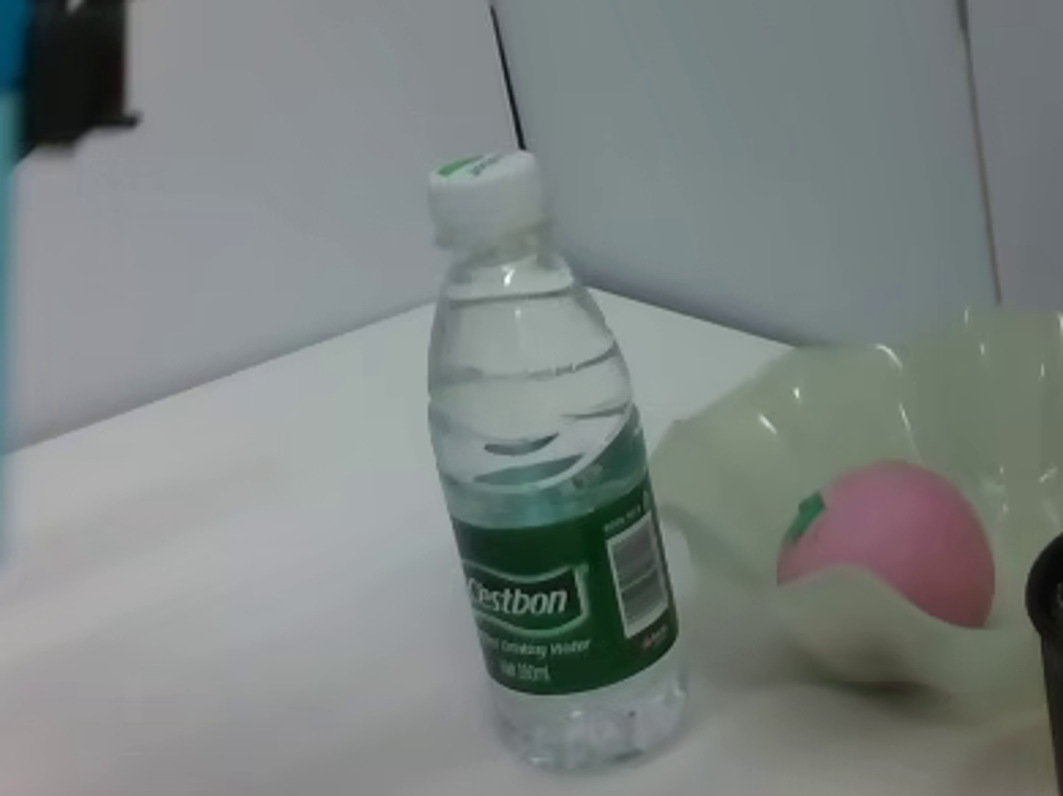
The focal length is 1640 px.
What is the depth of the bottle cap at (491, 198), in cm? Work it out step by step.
Actual size ≈ 3.0 cm
Edges: (431, 212), (540, 188)
Size in pixels = √((540 − 431)² + (212 − 188)²) = 112 px
Distance from the camera = focal length × actual size / size in pixels = 1640 × 3.0 / 112 = 43.9 cm
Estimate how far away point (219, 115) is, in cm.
88.6
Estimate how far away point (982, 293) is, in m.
0.668
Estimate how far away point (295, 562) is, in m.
0.660
